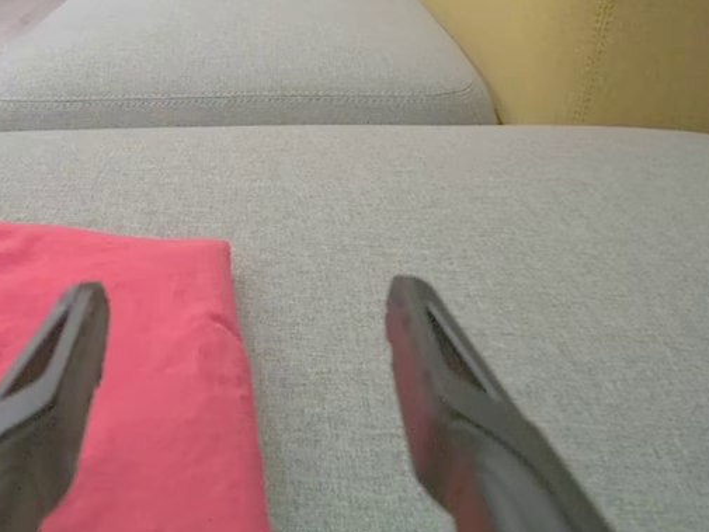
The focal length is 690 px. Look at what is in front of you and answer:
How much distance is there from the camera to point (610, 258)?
1.122ft

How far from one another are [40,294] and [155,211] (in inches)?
4.70

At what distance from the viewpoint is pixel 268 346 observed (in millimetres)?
264

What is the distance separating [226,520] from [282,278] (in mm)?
134

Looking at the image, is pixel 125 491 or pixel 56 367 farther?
pixel 125 491

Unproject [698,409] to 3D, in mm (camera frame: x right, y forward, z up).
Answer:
(118, 264, -50)

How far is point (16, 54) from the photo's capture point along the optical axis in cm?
71.1

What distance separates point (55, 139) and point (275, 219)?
0.658 ft

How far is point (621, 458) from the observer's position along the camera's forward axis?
24.1 centimetres

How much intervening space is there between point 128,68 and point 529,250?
49.8 centimetres

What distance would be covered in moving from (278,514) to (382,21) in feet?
2.414

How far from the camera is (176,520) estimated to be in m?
0.178

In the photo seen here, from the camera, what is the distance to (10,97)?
2.124 ft

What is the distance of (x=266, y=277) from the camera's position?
0.301 metres

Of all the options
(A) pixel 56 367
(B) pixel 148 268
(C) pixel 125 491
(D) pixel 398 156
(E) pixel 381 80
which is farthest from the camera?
(E) pixel 381 80

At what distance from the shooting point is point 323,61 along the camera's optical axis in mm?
706

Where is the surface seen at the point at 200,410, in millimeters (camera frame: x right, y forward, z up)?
(-46, 202, -43)

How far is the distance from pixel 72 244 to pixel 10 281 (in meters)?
0.030

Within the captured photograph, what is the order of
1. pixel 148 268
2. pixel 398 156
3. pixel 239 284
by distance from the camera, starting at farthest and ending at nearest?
1. pixel 398 156
2. pixel 239 284
3. pixel 148 268

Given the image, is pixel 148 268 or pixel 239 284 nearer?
pixel 148 268

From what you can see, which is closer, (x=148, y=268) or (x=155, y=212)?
(x=148, y=268)

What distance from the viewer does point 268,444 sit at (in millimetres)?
228

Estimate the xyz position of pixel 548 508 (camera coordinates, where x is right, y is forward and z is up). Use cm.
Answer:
(1.9, 7.5, -2.5)
